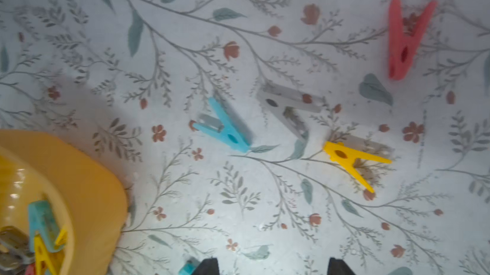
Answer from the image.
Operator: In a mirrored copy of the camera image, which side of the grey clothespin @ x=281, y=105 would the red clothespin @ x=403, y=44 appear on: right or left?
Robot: Left.
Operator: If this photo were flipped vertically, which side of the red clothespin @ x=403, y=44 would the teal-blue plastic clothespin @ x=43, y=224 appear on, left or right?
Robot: Left.
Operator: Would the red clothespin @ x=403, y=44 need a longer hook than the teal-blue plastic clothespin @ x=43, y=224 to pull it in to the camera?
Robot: No.
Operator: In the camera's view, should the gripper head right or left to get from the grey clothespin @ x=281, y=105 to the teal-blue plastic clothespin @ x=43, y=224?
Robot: Left.
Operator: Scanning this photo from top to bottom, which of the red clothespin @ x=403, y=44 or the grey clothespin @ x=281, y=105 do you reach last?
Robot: The grey clothespin.
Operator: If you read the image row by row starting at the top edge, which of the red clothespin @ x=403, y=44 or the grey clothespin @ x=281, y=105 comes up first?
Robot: The red clothespin.
